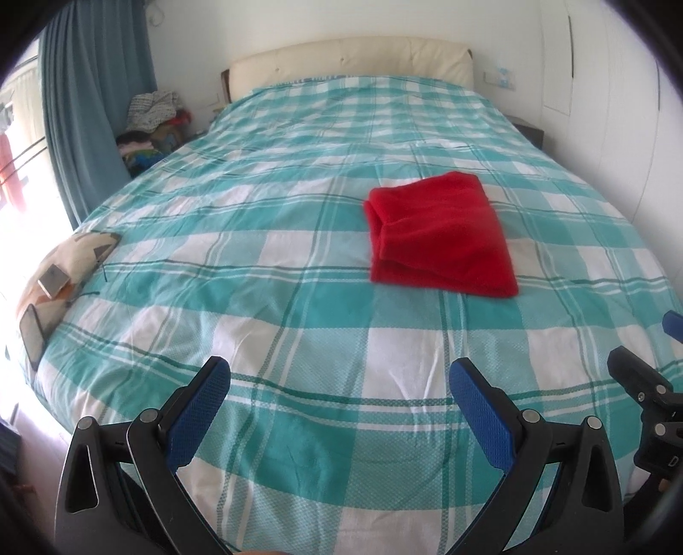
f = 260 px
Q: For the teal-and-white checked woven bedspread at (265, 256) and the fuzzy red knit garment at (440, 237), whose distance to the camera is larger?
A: the teal-and-white checked woven bedspread
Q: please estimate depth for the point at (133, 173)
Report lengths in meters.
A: 1.389 m
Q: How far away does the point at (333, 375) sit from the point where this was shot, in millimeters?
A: 231 mm
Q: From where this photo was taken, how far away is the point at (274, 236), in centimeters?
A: 39.4 cm
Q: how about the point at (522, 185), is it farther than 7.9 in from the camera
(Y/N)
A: Y
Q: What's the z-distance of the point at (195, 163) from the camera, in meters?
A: 0.803 m
